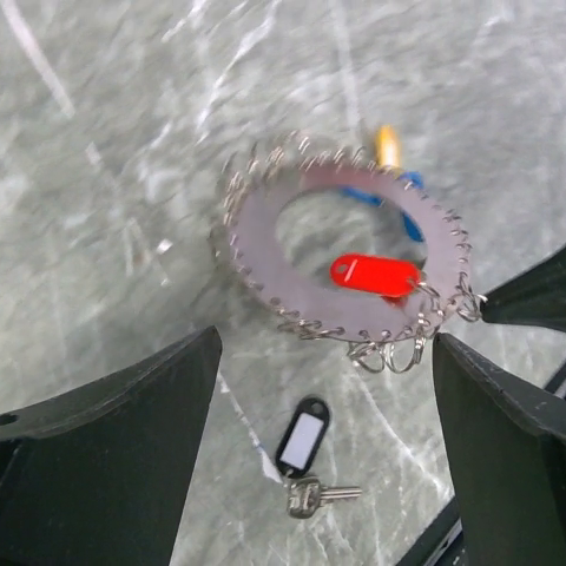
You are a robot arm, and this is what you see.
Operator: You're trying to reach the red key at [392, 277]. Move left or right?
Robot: right
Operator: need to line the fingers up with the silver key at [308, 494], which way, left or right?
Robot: left
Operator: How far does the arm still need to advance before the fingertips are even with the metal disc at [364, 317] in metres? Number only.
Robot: 0.049
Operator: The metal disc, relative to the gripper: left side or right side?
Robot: right
